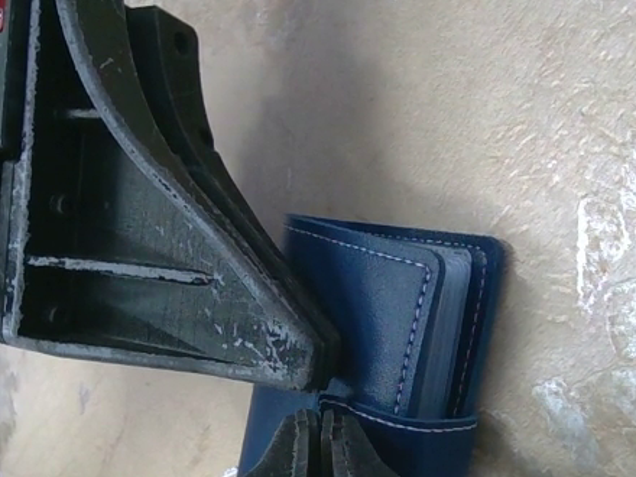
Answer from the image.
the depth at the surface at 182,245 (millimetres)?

About 161 millimetres from the camera.

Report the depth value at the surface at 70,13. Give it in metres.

I'd estimate 0.159 metres.

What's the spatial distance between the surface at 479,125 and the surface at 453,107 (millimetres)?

Approximately 11 millimetres.

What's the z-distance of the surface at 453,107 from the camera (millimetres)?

That's 172 millimetres.

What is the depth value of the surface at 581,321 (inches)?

Roughly 5.4 inches from the viewpoint.

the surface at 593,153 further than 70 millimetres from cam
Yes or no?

yes

